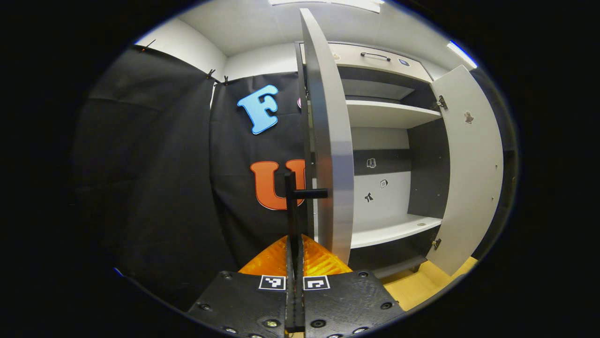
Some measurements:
Straight-line distance, the surface at (345, 281) to the surface at (291, 102): 87.8 cm.
The camera depth at the surface at (291, 102) is 77.0 cm.
Relative to the camera, the surface at (367, 122) sits at a depth of 46.0 cm.
Relative to the camera, the surface at (192, 202) sits at a depth of 62.5 cm.
Between the surface at (184, 244) and the surface at (365, 78), the more distant from the lens is the surface at (184, 244).
